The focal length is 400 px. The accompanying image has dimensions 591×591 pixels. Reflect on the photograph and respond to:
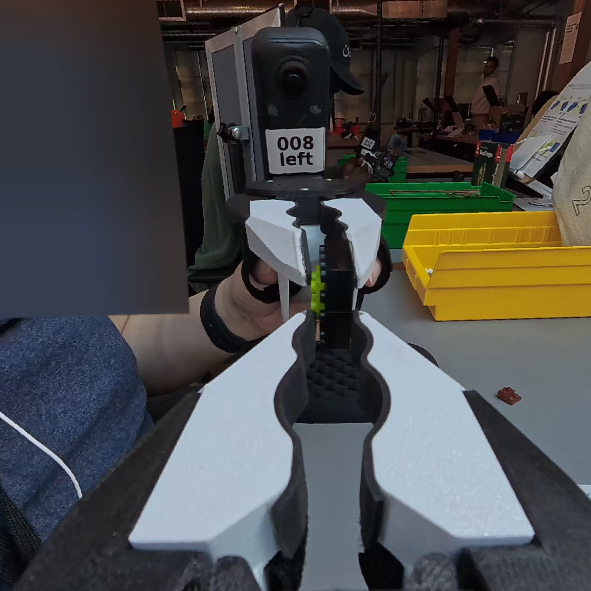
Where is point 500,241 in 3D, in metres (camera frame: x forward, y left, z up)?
(0.662, -0.353, 0.089)

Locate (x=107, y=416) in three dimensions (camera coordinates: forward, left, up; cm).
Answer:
(26.9, 12.2, -8.2)

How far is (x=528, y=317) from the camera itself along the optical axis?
0.51m

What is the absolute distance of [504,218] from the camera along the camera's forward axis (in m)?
0.65

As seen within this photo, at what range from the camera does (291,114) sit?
0.883 feet

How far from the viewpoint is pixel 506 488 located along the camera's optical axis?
0.06m

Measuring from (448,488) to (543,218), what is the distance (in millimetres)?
717

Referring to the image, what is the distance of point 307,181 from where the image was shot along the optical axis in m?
0.28

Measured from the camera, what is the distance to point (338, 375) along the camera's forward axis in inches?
15.49

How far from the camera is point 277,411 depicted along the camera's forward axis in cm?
8.8

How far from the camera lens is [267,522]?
2.55 inches

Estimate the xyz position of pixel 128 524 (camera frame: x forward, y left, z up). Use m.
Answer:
(0.065, 0.027, -0.038)

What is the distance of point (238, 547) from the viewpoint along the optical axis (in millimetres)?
62

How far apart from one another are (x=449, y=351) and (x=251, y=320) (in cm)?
25.6

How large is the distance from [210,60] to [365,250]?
778mm
